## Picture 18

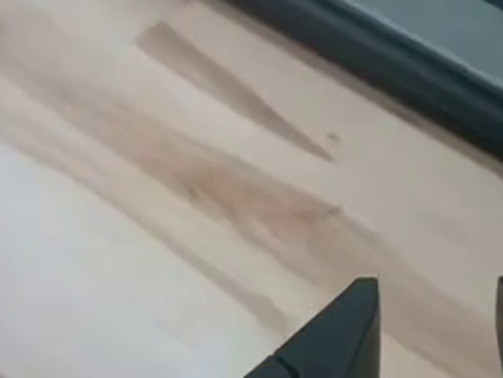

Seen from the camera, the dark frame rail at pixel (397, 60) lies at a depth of 10.3 inches.
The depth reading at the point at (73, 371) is 7.6 inches.
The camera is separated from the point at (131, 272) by 8.4 inches.
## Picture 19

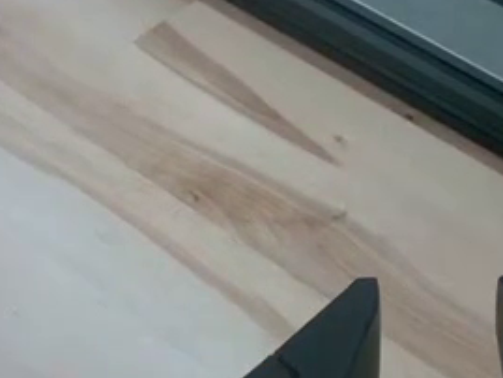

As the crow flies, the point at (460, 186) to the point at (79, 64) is 6.3 inches.
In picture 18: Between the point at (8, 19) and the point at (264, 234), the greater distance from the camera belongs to the point at (8, 19).
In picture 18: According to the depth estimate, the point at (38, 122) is 9.9 inches from the camera.
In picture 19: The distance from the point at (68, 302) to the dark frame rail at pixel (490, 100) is 6.8 inches.
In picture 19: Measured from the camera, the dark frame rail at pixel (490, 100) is 9.4 inches away.
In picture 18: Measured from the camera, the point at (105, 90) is 10.3 inches away.
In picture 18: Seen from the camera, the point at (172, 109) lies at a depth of 10.1 inches.
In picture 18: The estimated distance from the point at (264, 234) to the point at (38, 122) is 3.9 inches.
